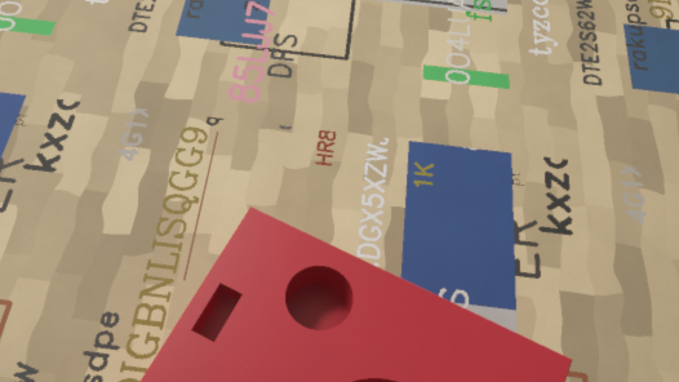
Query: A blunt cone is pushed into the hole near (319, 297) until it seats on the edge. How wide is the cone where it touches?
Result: Approximately 2.4 centimeters
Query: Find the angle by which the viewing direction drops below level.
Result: Approximately 60 degrees
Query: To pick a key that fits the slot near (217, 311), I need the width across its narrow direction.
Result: Approximately 0.9 centimeters
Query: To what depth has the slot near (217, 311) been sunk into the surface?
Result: Approximately 1.0 centimeters
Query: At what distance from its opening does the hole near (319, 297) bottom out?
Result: Approximately 1.9 centimeters
